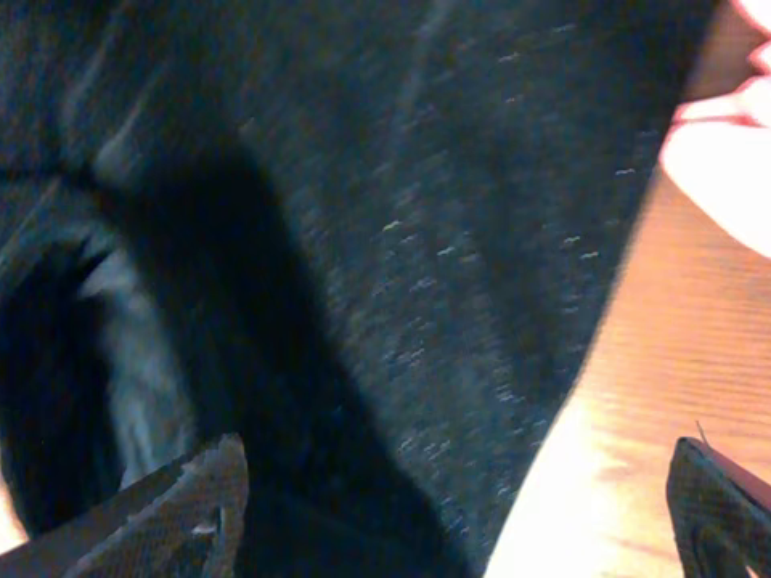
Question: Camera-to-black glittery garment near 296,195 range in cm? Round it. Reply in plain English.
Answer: Its depth is about 35 centimeters.

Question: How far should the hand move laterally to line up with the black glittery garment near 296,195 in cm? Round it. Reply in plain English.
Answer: 11 centimeters to the left or so.

